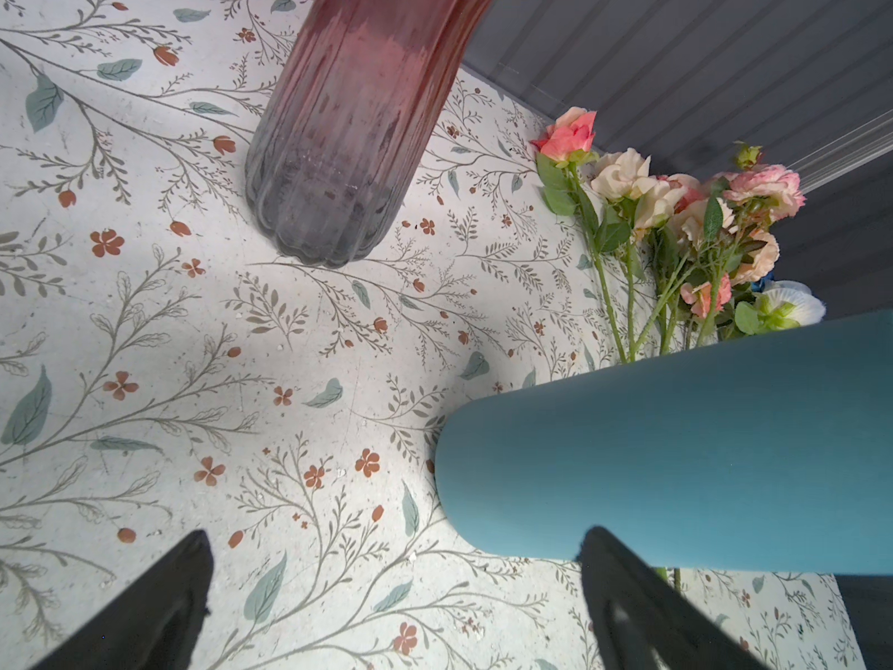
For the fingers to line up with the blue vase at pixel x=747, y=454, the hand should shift 112 mm right.
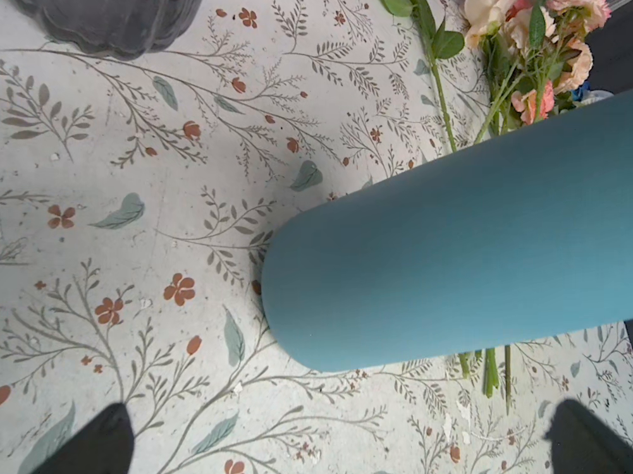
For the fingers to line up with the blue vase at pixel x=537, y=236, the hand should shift 67 mm right.
